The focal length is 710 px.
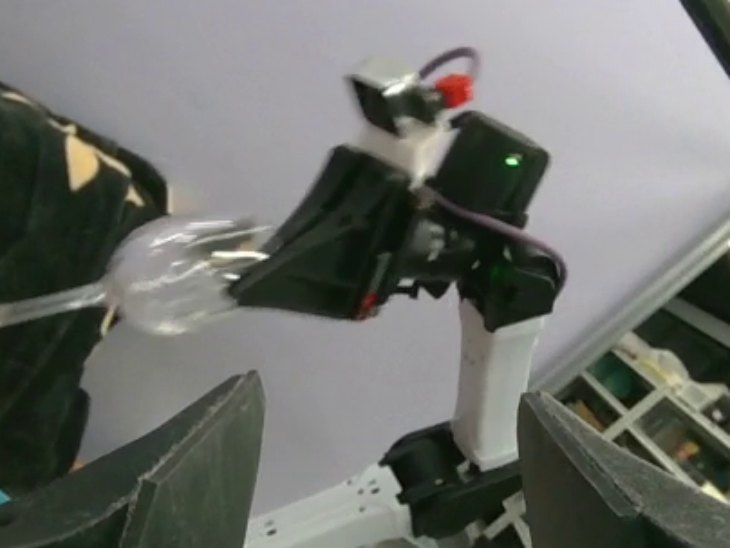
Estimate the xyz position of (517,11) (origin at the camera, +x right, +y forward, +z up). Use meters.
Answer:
(0.183, 0.849, 0.312)

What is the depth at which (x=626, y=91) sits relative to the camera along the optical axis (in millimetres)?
889

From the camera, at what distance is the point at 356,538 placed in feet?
2.182

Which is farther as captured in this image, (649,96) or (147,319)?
(649,96)

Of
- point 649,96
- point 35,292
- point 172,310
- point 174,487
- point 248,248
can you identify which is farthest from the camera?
point 649,96

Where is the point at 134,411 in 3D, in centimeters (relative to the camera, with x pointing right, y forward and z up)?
(-30.3, 93.2, -18.2)

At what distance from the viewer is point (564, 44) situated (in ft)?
2.839

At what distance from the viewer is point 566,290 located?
954mm

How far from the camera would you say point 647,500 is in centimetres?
8.2

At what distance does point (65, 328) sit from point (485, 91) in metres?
0.549

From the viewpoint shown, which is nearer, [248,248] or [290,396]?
[248,248]

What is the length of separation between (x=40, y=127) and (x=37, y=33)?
0.214 metres

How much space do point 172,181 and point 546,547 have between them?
808 millimetres

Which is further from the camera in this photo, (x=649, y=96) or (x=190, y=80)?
(x=649, y=96)

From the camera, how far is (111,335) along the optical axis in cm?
89.7

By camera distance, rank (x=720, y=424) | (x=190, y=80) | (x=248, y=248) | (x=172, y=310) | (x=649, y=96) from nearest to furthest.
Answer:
(x=172, y=310) < (x=248, y=248) < (x=190, y=80) < (x=649, y=96) < (x=720, y=424)

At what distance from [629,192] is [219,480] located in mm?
908

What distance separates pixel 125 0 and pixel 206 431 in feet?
2.643

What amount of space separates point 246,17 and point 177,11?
76 millimetres

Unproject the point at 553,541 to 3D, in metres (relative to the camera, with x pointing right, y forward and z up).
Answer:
(0.029, 0.107, -0.042)

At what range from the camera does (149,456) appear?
9.6cm

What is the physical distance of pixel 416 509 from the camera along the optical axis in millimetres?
663

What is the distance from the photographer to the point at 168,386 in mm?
930
